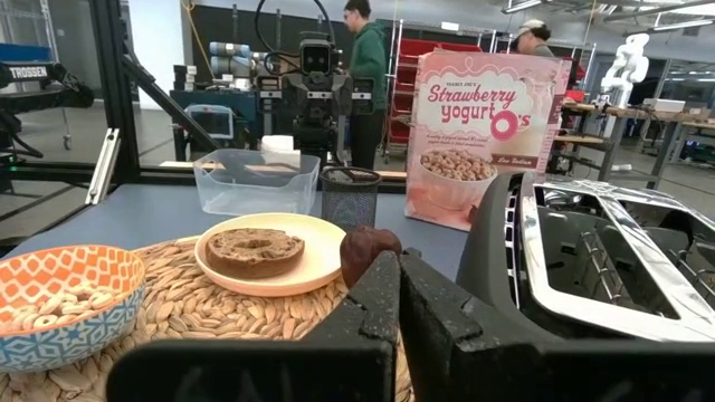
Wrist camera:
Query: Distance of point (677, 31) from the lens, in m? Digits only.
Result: 4.458
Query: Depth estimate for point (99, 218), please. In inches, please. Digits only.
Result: 21.0
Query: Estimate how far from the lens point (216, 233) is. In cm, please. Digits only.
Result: 44.0
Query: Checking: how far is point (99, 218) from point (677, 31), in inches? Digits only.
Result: 246.4
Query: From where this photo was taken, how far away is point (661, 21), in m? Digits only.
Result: 4.529
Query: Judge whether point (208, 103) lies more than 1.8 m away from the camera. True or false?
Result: True
